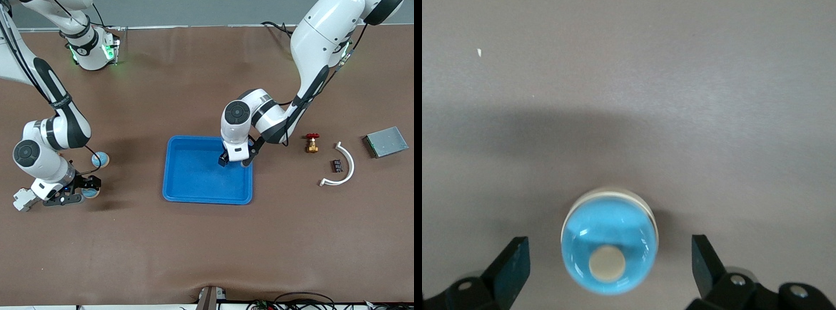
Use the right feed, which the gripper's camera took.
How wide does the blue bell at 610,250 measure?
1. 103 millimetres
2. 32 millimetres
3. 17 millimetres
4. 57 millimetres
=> 4
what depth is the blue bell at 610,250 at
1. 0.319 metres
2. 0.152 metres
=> 2
